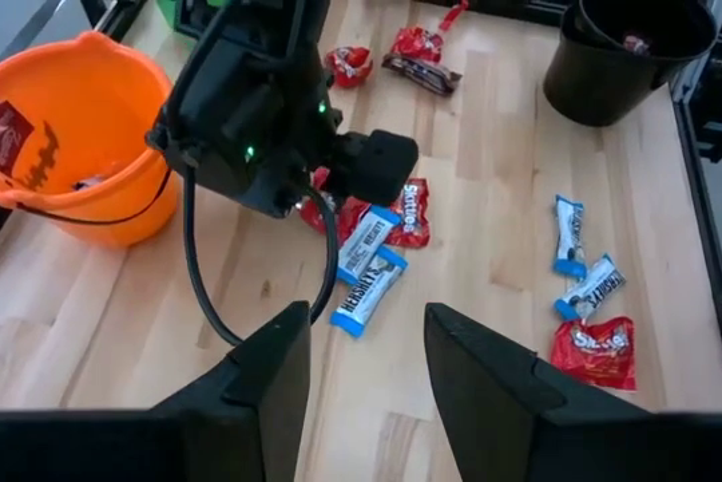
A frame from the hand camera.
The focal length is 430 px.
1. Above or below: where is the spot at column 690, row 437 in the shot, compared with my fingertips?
below
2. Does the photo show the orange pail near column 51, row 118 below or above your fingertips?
above
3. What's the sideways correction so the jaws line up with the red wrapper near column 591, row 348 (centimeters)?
22.7 cm right
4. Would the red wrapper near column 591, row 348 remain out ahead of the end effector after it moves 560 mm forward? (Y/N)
N
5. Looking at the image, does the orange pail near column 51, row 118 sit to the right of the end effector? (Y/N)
N
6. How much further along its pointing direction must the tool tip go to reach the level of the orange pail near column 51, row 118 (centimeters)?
31.8 cm
